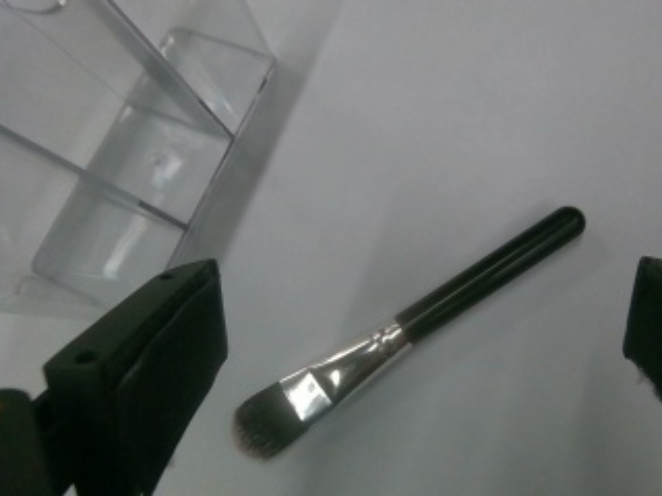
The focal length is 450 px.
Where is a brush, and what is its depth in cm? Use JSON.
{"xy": [282, 410], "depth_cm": 15.7}
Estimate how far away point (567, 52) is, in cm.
18.1
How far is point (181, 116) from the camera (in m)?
0.18
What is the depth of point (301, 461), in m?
0.15
